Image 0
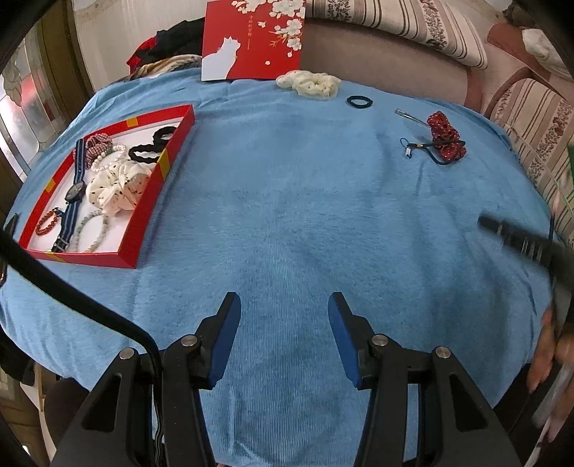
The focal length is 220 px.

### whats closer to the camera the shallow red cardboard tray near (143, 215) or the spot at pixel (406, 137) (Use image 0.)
The shallow red cardboard tray near (143, 215)

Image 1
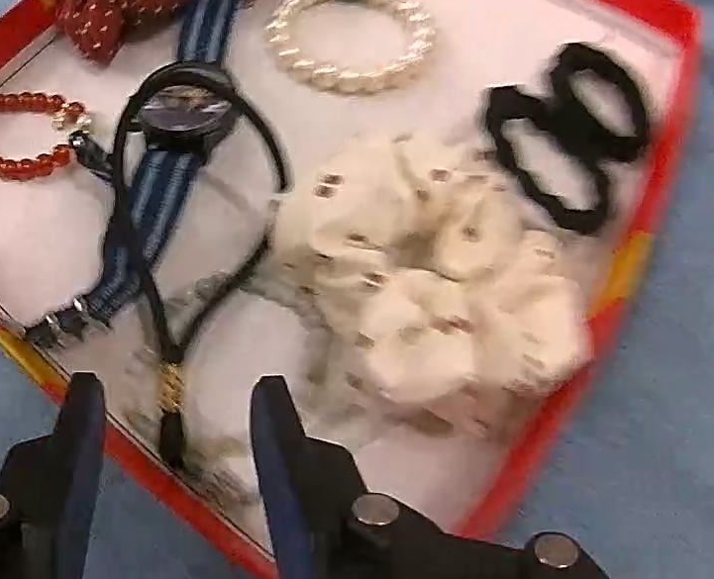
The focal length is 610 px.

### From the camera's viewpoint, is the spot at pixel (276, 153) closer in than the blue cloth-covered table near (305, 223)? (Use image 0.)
Nope

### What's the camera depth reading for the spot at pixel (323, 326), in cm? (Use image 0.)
15.1 cm

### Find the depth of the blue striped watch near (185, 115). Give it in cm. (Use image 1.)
20.0 cm

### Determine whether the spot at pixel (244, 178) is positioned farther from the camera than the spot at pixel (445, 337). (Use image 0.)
Yep

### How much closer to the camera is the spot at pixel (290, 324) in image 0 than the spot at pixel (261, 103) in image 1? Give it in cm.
6.9 cm

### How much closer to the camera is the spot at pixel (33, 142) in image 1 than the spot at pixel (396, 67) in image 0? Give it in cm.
19.7 cm

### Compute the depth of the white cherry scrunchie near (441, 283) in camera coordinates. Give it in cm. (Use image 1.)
15.6 cm

